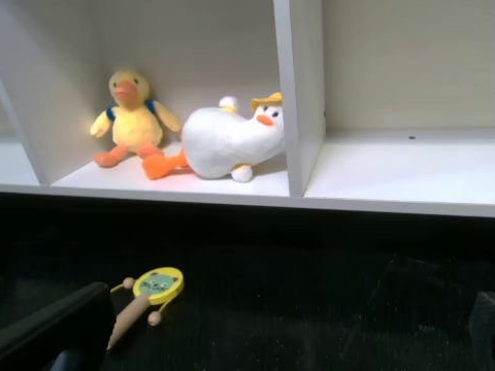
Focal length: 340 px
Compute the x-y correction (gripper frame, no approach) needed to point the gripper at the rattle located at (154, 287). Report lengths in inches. 4.9 to the left / 6.8 down
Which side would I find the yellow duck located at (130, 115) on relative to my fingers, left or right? left
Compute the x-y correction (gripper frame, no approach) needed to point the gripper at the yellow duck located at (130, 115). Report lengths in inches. 7.8 to the left / 2.1 down
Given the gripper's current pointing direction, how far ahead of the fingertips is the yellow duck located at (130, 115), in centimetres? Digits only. 36.2
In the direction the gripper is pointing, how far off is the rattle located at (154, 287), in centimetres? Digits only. 17.5
